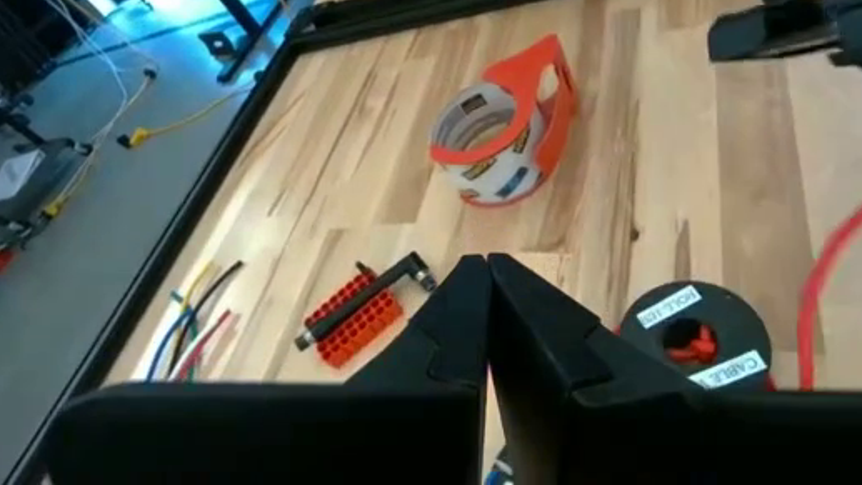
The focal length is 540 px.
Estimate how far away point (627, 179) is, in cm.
37.6
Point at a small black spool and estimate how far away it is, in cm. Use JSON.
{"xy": [681, 309], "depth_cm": 27.1}
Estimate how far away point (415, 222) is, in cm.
43.9
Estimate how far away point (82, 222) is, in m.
2.679
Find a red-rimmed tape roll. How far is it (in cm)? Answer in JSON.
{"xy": [499, 169], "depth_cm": 38.1}
